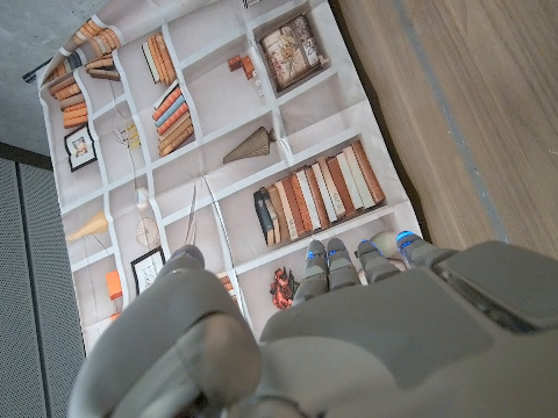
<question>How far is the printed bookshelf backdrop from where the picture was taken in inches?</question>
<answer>24.4</answer>
